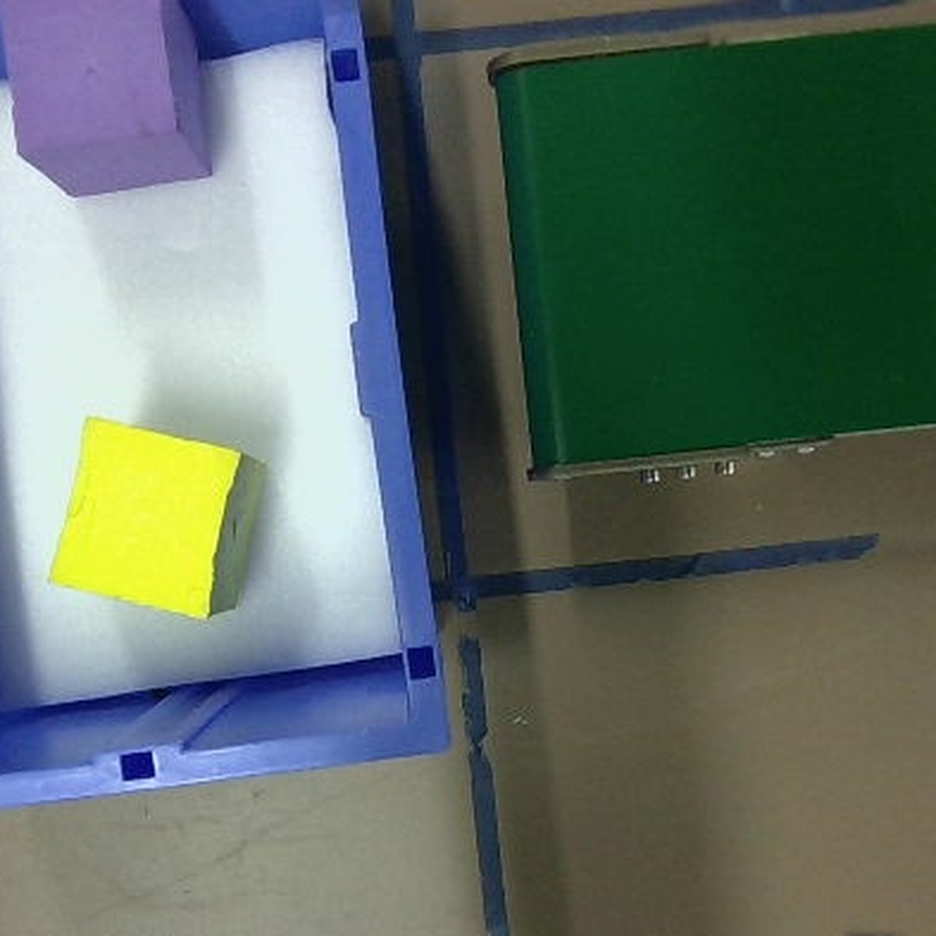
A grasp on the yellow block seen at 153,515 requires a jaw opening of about 57 millimeters.
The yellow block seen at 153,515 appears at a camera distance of 400 millimeters.
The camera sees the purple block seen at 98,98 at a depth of 397 millimeters.
